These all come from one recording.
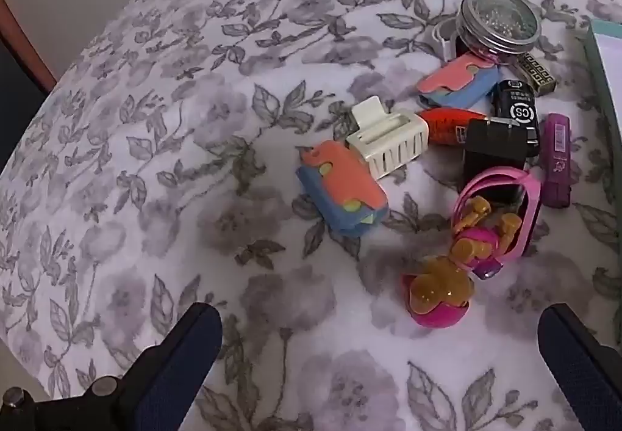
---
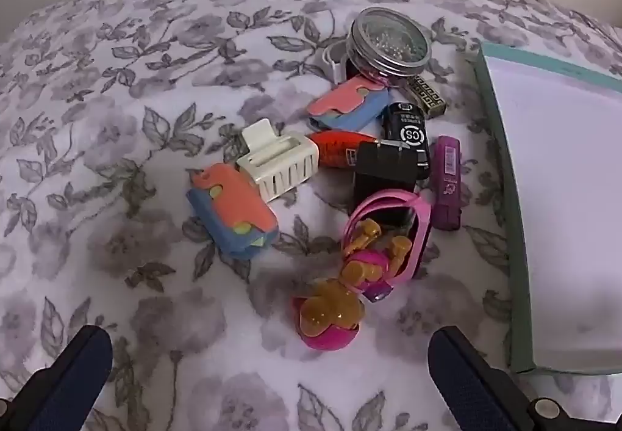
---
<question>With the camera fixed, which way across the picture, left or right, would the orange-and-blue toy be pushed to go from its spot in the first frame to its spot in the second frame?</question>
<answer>Left</answer>
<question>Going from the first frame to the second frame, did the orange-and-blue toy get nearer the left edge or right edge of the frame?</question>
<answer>Left edge</answer>
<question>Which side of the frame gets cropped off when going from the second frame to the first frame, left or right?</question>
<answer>Right</answer>
